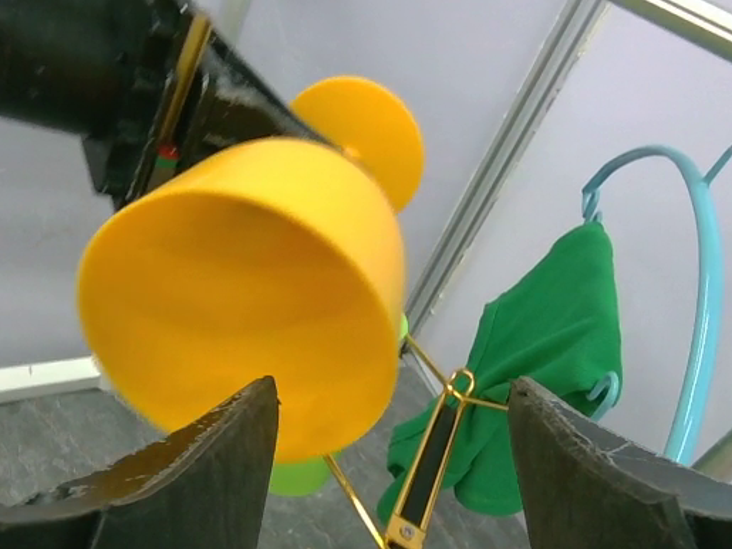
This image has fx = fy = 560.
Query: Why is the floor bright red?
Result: It isn't red; the floor is grey.
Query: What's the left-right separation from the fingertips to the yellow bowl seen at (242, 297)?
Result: Left: 46 mm
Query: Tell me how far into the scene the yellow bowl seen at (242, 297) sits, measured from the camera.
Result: 172 mm
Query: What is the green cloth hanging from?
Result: The green cloth is hanging from a light blue curved frame with hooks.
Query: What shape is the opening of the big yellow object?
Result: The opening is round, looking like an oval from this angle.
